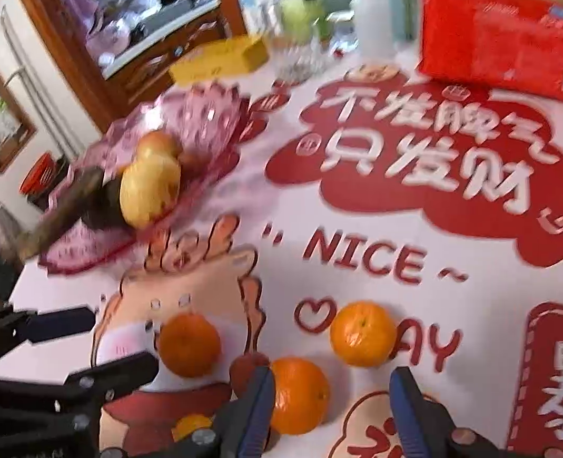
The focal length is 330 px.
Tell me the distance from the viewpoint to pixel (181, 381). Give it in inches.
Approximately 8.5 inches.
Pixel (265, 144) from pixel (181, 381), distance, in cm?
26.2 centimeters or so.
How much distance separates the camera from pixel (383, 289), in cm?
Maybe 21.6 centimeters.
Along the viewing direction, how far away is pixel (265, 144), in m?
Looks like 0.364 meters.
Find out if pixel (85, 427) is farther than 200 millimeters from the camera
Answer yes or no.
no
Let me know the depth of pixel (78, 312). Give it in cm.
18.2 centimeters from the camera.
